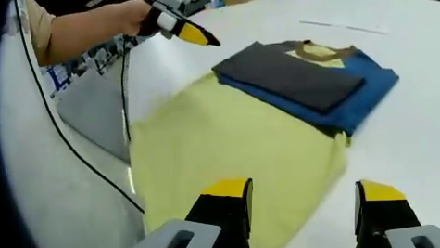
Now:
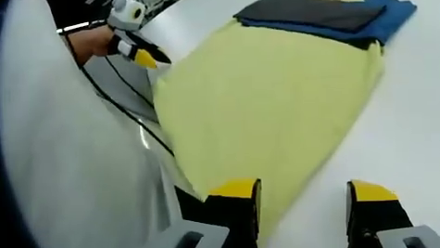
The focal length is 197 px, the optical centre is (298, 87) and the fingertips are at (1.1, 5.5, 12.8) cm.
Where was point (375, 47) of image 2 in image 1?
[341, 138]
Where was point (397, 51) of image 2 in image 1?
[367, 137]
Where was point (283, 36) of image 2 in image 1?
[255, 105]
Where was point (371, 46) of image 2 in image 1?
[338, 136]
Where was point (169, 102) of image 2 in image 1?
[143, 157]
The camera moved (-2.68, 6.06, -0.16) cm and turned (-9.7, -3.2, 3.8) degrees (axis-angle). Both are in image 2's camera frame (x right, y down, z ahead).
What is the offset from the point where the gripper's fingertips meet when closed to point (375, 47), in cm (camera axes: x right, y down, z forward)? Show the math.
In image 1: (341, 138)
Lens distortion: too large to triangulate
Estimated depth ≈ 20.7 cm
Right of the camera ≈ 8.7 cm
Down from the camera ≈ -4.5 cm
Offset = (right, down, depth) - fingertips = (8.7, -4.5, 20.7) - (1.1, 5.5, 12.8) = (7.6, -10.0, 7.9) cm
Between the fingers? no
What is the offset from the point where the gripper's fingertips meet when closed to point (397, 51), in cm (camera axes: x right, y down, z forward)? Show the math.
In image 1: (367, 137)
Lens distortion: too large to triangulate
Estimated depth ≈ 20.4 cm
Right of the camera ≈ 11.5 cm
Down from the camera ≈ -4.1 cm
Offset = (right, down, depth) - fingertips = (11.5, -4.1, 20.4) - (1.1, 5.5, 12.8) = (10.4, -9.6, 7.6) cm
Between the fingers? no
